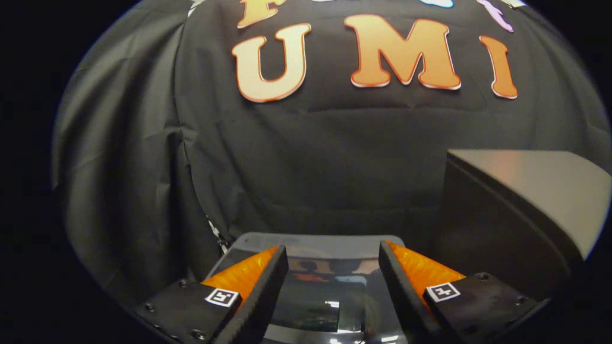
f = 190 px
Determine the distance from point (186, 269) to the black cloth wall at (327, 163). [m] approximately 0.877 metres
What's the camera depth reading for the black cloth wall at (327, 163) in m? approximately 0.615 metres
Would you say point (459, 89) sits under 0.2 metres away from the camera? no
Tell me if point (222, 194) is farther away than point (412, 114). yes
What distance is there between point (282, 49) and point (412, 114) in m? approximately 0.491 metres
